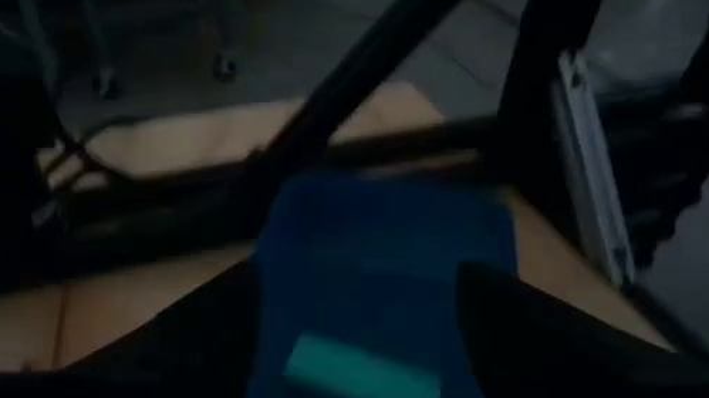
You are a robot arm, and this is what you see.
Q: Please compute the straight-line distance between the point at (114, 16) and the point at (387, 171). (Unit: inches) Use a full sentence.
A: The segment joining the point at (114, 16) and the point at (387, 171) has a length of 86.4 in.
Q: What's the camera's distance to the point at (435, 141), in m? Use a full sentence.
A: The camera is separated from the point at (435, 141) by 0.380 m.
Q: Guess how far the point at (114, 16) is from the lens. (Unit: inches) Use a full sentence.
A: Along the camera's viewing axis, the point at (114, 16) is 80.7 in out.
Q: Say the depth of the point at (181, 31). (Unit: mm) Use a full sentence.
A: In camera coordinates, the point at (181, 31) has a depth of 2470 mm.
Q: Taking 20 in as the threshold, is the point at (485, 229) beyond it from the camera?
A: no
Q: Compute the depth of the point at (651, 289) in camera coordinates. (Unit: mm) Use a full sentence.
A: The point at (651, 289) has a depth from the camera of 293 mm.
